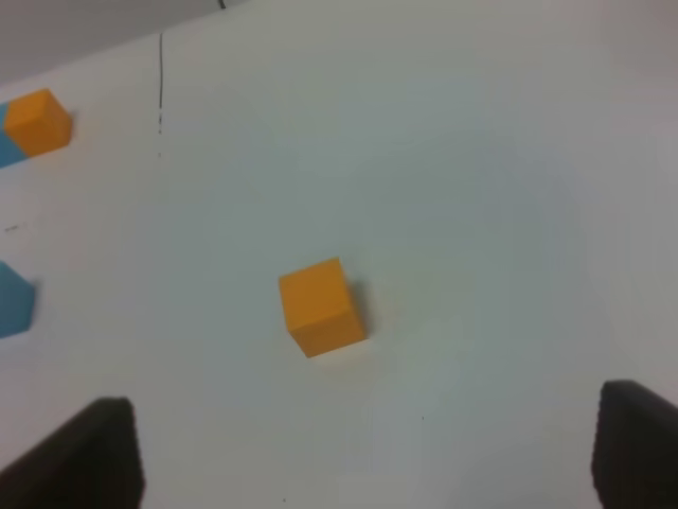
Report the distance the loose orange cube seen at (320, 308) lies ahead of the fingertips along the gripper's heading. 9.4 in.
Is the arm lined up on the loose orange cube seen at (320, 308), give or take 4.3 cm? No.
